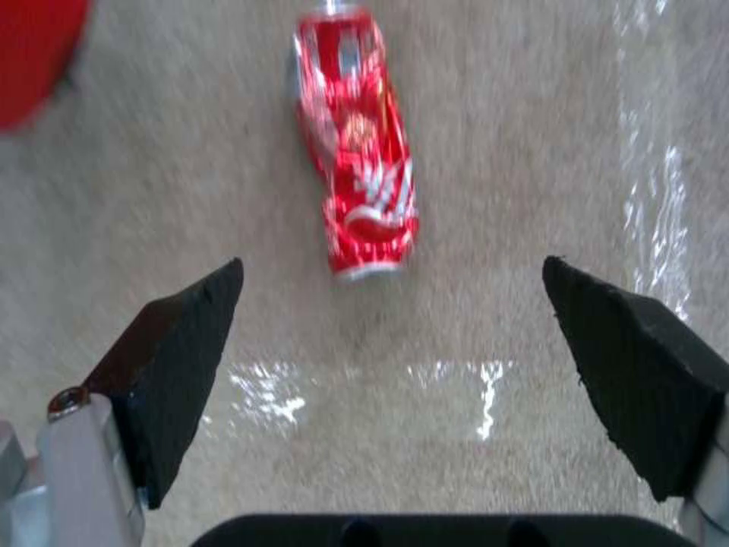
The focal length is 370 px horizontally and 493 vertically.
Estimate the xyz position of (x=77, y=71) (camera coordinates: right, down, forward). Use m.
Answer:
(-0.230, -0.122, 0.293)

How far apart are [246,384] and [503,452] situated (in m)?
0.188

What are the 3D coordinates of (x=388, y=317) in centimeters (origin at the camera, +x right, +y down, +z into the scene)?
(1.6, 2.3, 26.7)

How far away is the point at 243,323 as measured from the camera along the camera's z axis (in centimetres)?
27.4

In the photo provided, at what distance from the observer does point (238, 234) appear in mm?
278

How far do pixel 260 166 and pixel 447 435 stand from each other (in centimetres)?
20.1

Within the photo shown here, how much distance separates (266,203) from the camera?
277 mm

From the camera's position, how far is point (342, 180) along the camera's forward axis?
0.745 feet

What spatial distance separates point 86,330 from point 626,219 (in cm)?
40.3

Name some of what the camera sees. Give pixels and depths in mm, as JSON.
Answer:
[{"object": "can", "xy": [356, 143], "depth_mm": 227}]

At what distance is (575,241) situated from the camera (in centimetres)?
26.1

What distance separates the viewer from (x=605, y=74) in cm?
26.4

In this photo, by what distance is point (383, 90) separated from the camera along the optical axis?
23.2 cm

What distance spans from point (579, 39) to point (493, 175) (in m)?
0.096

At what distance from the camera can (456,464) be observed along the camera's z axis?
0.259m
